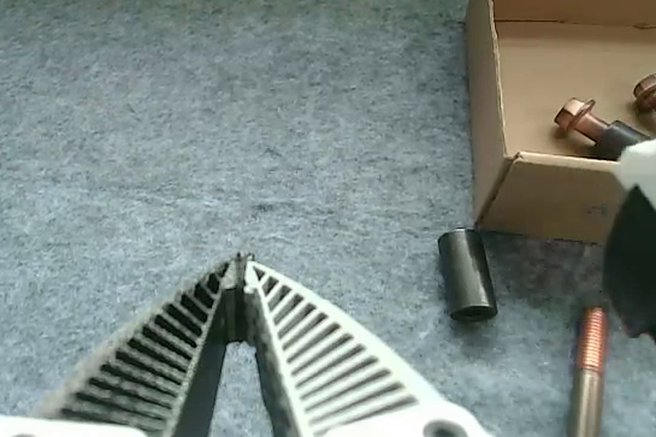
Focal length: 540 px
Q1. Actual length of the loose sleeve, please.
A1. 37mm

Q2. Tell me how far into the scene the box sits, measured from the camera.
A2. 234mm

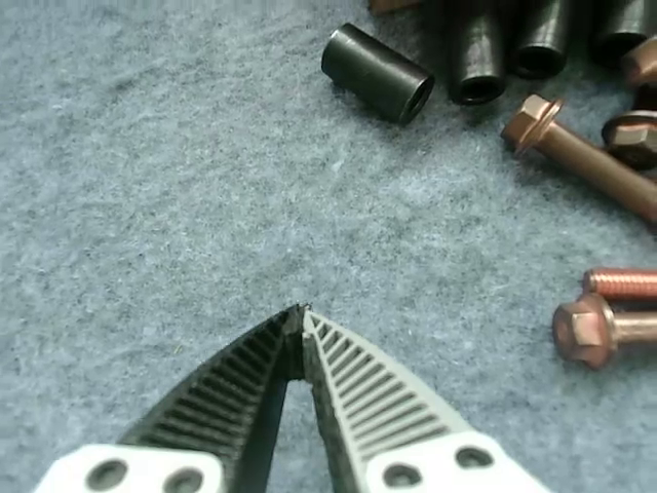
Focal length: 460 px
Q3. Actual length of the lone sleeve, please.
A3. 37mm

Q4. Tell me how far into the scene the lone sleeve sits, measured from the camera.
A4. 145mm

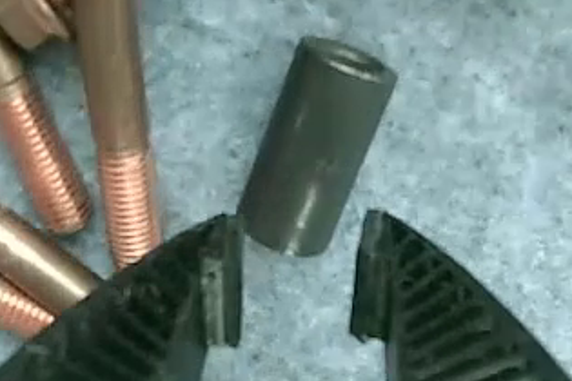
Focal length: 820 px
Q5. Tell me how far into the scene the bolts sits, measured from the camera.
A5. 129mm

